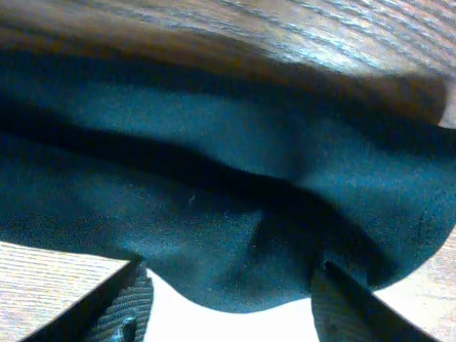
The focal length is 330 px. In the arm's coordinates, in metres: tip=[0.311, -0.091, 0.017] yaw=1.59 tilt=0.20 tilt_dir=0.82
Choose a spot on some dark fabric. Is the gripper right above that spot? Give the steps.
Dark fabric: at (230, 177)
Where the gripper would land: (229, 278)
Gap right in the image ≈ 0.001 m
Gap up in the image ≈ 0.026 m
Image right, in the arm's axes = (cos(yaw), sin(yaw)) = (cos(1.59), sin(1.59)) = (-0.019, 1.000)
Image up, in the arm's axes = (-sin(yaw), cos(yaw)) = (-1.000, -0.019)
Move = gap right × image right + gap up × image up = 0.001 × (-0.019, 1.000) + 0.026 × (-1.000, -0.019) = (-0.026, 0.001) m
Goal = tip + move = (0.311, -0.091) + (-0.026, 0.001) = (0.285, -0.090) m
Distance to move = √((-0.026)² + 0.001²) = 0.026 m
Lined up (within 0.02 m)? 0.026 ≥ 0.02, so no
